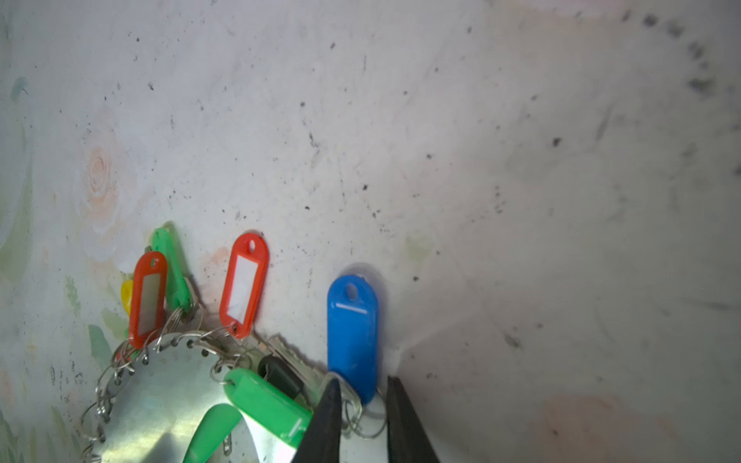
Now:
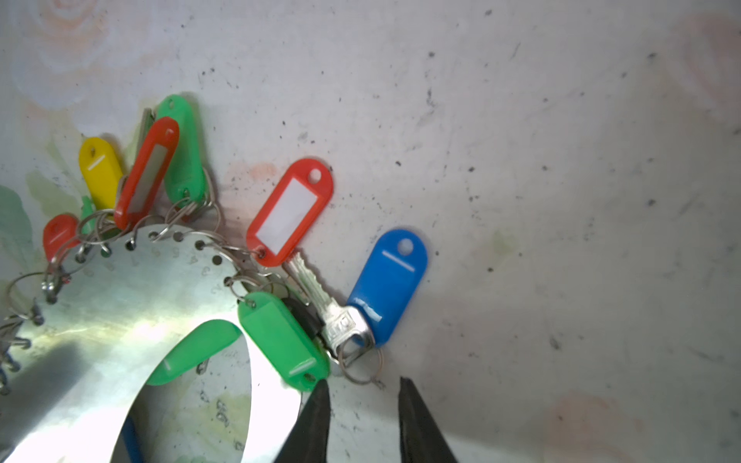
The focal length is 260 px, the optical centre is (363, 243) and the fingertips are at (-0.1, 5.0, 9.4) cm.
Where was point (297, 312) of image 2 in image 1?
[272, 377]
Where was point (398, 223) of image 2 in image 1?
[325, 263]
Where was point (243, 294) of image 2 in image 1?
[223, 376]
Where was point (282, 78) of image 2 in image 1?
[213, 176]
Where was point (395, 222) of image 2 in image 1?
[321, 261]
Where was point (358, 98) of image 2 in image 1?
[264, 167]
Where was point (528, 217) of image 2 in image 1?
[432, 211]
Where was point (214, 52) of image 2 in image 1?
[172, 178]
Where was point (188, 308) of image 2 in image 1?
[194, 400]
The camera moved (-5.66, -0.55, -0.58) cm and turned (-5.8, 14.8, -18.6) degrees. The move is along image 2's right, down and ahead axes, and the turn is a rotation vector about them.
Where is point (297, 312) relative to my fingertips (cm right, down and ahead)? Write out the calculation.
In image 1: (272, 377)
Lens distortion: small
Without the rotation = (272, 377) rotated by (5.8, -14.8, 18.6) degrees = (154, 313)
Shift in x = 154 - 297 = -143 px
Pixels from centre = 154 - 363 = -209 px
Depth = (focal length * move right - pixels from centre * move ahead) / shift = (260 * (-5.66) - (-209) * (-0.58)) / (-143) = (-1471.6 - 121.22) / (-143) = -1592.82 / (-143) = 11.1 cm
Right of the camera ~ -2.8 cm
Down from the camera ~ 2.7 cm
From the fingertips = (right, down, depth) - fingertips = (-2.8, 2.7, 11.1) - (-0.1, 5.0, 9.4) = (-2.7, -2.3, 1.7) cm
Would closing now pinch that exact spot? no
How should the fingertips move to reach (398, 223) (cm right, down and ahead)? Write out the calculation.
In image 1: (325, 263)
Lens distortion: small
Without the rotation = (325, 263) rotated by (5.8, -14.8, 18.6) degrees = (253, 212)
Shift in x = 253 - 398 = -145 px
Pixels from centre = 253 - 363 = -110 px
Depth = (focal length * move right - pixels from centre * move ahead) / shift = (260 * (-5.66) - (-110) * (-0.58)) / (-145) = (-1471.6 - 63.8) / (-145) = -1535.4 / (-145) = 10.6 cm
Right of the camera = (x - centre x) * depth / focal length = (398 - 363) * 10.6 / 260 = 1.4 cm
Down from the camera = (y - centre y) * depth / focal length = (223 - 243) * 10.6 / 260 = -0.8 cm
From the fingertips = (right, down, depth) - fingertips = (1.4, -0.8, 10.6) - (-0.1, 5.0, 9.4) = (1.5, -5.8, 1.2) cm
Would closing now pinch that exact spot? no
